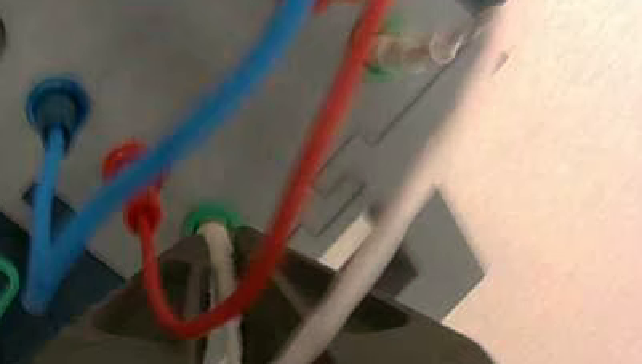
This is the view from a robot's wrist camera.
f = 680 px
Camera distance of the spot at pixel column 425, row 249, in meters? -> 0.176 meters.
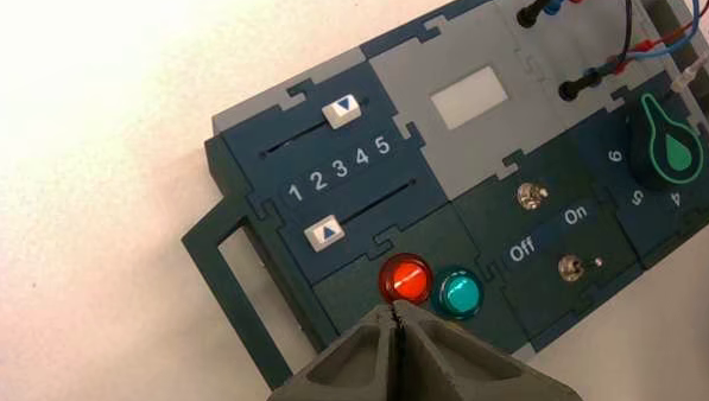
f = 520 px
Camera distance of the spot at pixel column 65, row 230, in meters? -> 0.339 meters.
